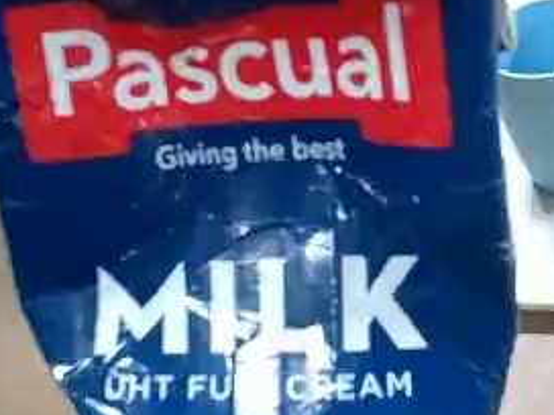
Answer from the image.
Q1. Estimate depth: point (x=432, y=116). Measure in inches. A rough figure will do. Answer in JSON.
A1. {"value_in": 4}

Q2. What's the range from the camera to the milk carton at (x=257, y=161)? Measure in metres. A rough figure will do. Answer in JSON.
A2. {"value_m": 0.10}

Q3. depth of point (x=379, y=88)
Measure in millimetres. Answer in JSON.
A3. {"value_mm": 94}

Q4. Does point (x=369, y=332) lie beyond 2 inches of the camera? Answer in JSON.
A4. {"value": true}

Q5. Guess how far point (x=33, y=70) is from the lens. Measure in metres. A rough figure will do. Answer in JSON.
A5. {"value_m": 0.10}

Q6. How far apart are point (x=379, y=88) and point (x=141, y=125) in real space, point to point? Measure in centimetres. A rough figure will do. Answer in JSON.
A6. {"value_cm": 3}

